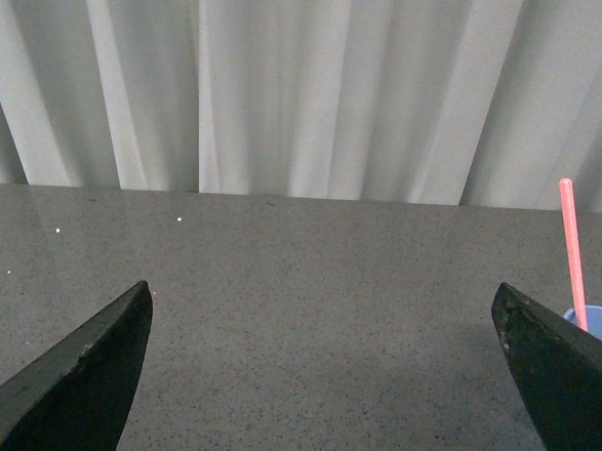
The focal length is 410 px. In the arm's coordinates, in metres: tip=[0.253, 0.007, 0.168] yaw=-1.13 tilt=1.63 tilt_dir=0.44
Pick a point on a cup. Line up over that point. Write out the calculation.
Cup: pixel (596, 313)
Going straight down, the gripper lands: below the image
Gap right in the image ≈ 0.263 m
Gap up in the image ≈ 0.182 m
Image right, in the arm's axes = (cos(yaw), sin(yaw)) = (cos(-1.13), sin(-1.13)) = (0.427, -0.904)
Image up, in the arm's axes = (-sin(yaw), cos(yaw)) = (0.904, 0.427)
Move = gap right × image right + gap up × image up = 0.263 × (0.427, -0.904) + 0.182 × (0.904, 0.427) = (0.277, -0.160) m
Goal = tip + move = (0.253, 0.007) + (0.277, -0.160) = (0.530, -0.153) m
Length of the move = √(0.277² + (-0.160)²) = 0.320 m
Lined up before the move (within 0.02 m)? 0.320 ≥ 0.02, so no
